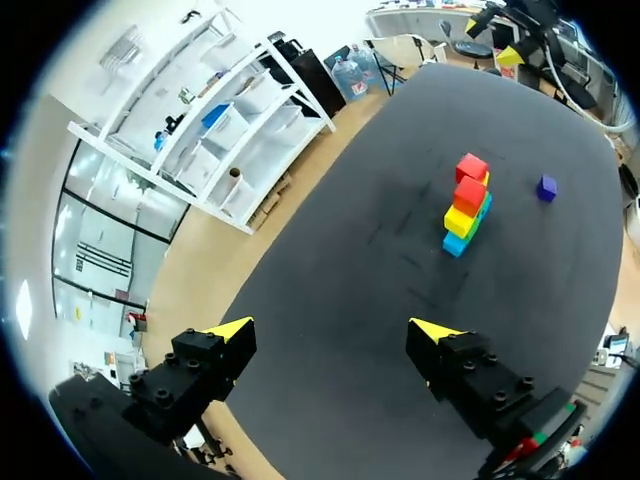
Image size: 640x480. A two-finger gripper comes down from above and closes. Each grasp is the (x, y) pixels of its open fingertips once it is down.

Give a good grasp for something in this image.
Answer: [[450, 191], [490, 205]]

